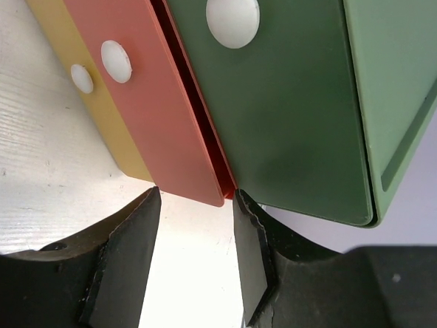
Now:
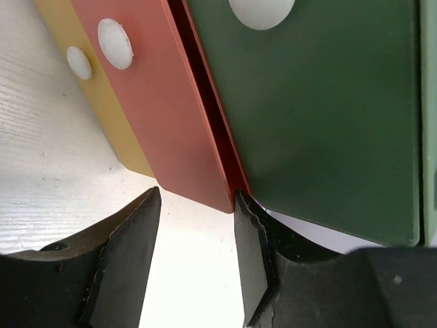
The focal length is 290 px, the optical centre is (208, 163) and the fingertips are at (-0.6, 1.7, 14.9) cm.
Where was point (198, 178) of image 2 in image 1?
[190, 177]
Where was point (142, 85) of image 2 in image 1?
[138, 96]
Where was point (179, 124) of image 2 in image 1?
[171, 129]
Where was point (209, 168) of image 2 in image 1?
[201, 168]
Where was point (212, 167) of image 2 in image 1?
[203, 167]
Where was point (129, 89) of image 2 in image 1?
[127, 100]
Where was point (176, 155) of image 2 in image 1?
[170, 157]
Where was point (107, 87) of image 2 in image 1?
[107, 99]
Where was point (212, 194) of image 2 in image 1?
[202, 191]
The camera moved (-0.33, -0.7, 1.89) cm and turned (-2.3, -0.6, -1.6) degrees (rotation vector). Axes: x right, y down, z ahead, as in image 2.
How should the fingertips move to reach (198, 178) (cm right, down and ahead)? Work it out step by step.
In image 1: (190, 177)
Lens distortion: small
Corrected for the turn = (190, 177) rotated by (2.3, 0.6, 1.6) degrees = (193, 165)
Parallax in y = 165 - 178 = -13 px
Pixels from centre = 165 - 163 = 2 px
Depth = (focal length × move down - pixels from centre × move ahead) / parallax = (290 × (-0.7) - 2 × 1.89) / (-13) = (-203 - 3.78) / (-13) = -206.78 / (-13) = 15.9 cm
Right of the camera = (x - centre x) × depth / focal length = (198 - 208) × 15.9 / 290 = -0.5 cm
Down from the camera = (y - centre y) × depth / focal length = (178 - 163) × 15.9 / 290 = 0.8 cm
Offset = (right, down, depth) - fingertips = (-0.5, 0.8, 15.9) - (-0.6, 1.7, 14.9) = (0.1, -0.9, 1.0) cm
Between the fingers? maybe
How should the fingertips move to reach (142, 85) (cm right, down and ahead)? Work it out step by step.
In image 1: (138, 96)
Lens distortion: small
Corrected for the turn = (138, 96) rotated by (2.3, 0.6, 1.6) degrees = (143, 82)
Parallax in y = 82 - 85 = -3 px, too small to triangulate
Depth ≈ 13.6 cm
Right of the camera = (x - centre x) × depth / focal length = (142 - 208) × 13.6 / 290 = -3.1 cm
Down from the camera = (y - centre y) × depth / focal length = (85 - 163) × 13.6 / 290 = -3.7 cm
Offset = (right, down, depth) - fingertips = (-3.1, -3.7, 13.6) - (-0.6, 1.7, 14.9) = (-2.5, -5.4, -1.3) cm
Between the fingers? no
